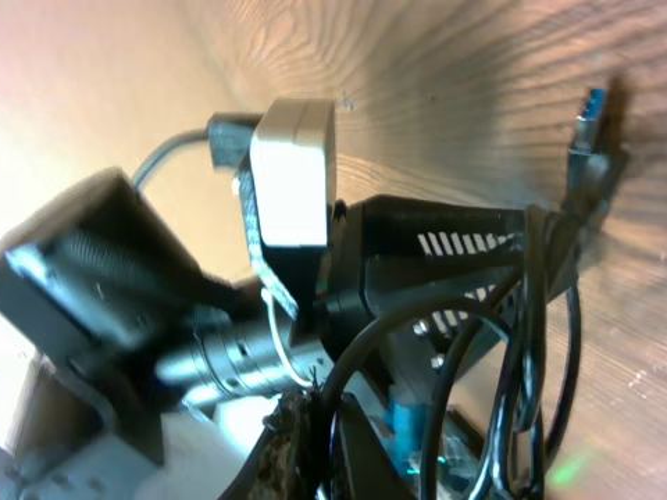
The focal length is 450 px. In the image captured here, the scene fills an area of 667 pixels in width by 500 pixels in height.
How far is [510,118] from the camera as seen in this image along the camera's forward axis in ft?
0.571

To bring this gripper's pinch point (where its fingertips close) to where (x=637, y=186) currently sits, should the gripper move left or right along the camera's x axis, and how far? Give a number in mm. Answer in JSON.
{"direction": "right", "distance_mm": 96}

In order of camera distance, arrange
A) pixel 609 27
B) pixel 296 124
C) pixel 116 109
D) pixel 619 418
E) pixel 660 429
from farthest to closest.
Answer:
pixel 116 109 → pixel 619 418 → pixel 660 429 → pixel 296 124 → pixel 609 27

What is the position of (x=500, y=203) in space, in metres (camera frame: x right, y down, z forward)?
(0.078, -0.022, 0.212)

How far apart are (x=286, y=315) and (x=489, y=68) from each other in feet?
0.402

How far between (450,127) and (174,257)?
14.0 centimetres

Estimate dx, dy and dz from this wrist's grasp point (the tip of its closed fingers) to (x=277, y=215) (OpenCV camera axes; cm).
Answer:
(-1.9, -4.6, 6.1)

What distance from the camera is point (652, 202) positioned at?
139mm

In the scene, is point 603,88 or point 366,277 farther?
point 366,277

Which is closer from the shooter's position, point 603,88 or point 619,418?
point 603,88

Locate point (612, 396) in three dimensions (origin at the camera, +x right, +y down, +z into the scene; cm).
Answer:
(13.6, 7.2, 22.0)

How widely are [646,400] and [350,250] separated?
147 mm

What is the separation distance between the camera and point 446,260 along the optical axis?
0.582ft

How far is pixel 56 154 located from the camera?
0.596 metres

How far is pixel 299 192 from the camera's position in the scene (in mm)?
151

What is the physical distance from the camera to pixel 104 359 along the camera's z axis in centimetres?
19.3

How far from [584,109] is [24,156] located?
662 mm

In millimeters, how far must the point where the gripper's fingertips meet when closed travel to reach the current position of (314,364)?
65

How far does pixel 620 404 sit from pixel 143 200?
244 millimetres

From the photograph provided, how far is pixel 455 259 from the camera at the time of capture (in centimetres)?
17.8

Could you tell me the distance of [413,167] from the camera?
10.73 inches

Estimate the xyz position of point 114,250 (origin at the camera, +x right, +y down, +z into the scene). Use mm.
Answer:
(-86, 0, 176)

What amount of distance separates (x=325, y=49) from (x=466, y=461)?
0.428 metres

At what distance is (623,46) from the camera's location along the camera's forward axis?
120 millimetres

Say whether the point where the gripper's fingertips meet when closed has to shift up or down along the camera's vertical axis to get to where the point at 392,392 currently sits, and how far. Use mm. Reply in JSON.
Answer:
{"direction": "down", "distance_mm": 24}

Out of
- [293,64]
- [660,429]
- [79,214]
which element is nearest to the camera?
[79,214]

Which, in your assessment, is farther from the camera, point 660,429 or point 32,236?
point 660,429
